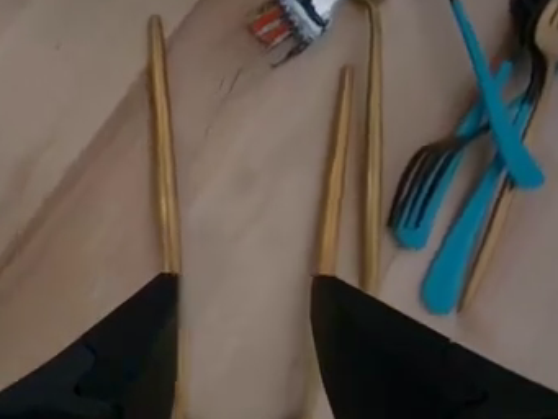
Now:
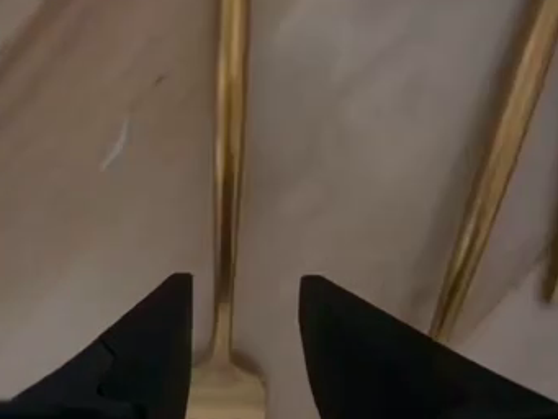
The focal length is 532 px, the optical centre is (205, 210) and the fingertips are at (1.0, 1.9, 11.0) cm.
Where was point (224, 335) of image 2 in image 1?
[182, 411]
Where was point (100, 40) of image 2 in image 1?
[83, 222]
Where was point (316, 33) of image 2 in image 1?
[213, 209]
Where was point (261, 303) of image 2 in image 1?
[203, 386]
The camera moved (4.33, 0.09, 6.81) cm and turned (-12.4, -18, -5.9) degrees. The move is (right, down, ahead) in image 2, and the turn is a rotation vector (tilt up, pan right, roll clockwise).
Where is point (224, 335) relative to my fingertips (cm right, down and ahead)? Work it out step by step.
In image 1: (182, 411)
Lens distortion: small
With the camera's turn undone = (182, 411) rotated by (12.4, 18, 5.9) degrees = (335, 296)
Parallax in x = 335 - 224 = 111 px
Pixels from centre = 335 - 205 = 130 px
Depth = (focal length * move right - pixels from centre * move ahead) / parallax = (532 * 4.33 - 130 * 6.81) / 111 = (2303.56 - 885.3) / 111 = 1418.26 / 111 = 12.8 cm
Right of the camera = (x - centre x) * depth / focal length = (224 - 205) * 12.8 / 532 = 0.5 cm
Down from the camera = (y - centre y) * depth / focal length = (335 - 210) * 12.8 / 532 = 3.0 cm
From the fingertips = (right, down, depth) - fingertips = (0.5, 3.0, 12.8) - (1.0, 1.9, 11.0) = (-0.5, 1.1, 1.8) cm
Between the fingers? maybe
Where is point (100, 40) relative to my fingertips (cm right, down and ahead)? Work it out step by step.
In image 1: (83, 222)
Lens distortion: small
With the camera's turn undone = (83, 222) rotated by (12.4, 18, 5.9) degrees = (257, 102)
Parallax in x = 257 - 100 = 157 px
Pixels from centre = 257 - 205 = 52 px
Depth = (focal length * move right - pixels from centre * move ahead) / parallax = (532 * 4.33 - 52 * 6.81) / 157 = (2303.56 - 354.12) / 157 = 1949.44 / 157 = 12.4 cm
Right of the camera = (x - centre x) * depth / focal length = (100 - 205) * 12.4 / 532 = -2.4 cm
Down from the camera = (y - centre y) * depth / focal length = (40 - 210) * 12.4 / 532 = -4.0 cm
From the fingertips = (right, down, depth) - fingertips = (-2.4, -4.0, 12.4) - (1.0, 1.9, 11.0) = (-3.4, -5.9, 1.4) cm
Between the fingers? no
